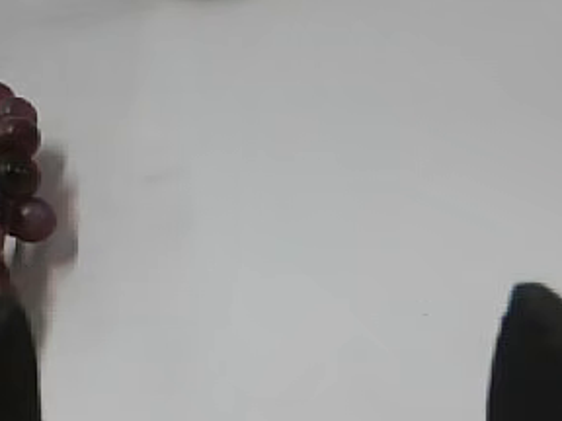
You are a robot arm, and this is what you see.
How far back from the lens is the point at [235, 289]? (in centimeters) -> 39.0
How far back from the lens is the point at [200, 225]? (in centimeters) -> 40.9
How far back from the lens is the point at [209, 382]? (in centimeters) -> 36.8
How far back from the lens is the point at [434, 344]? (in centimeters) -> 37.0
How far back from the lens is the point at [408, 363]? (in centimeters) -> 36.7
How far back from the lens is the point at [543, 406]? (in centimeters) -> 10.7
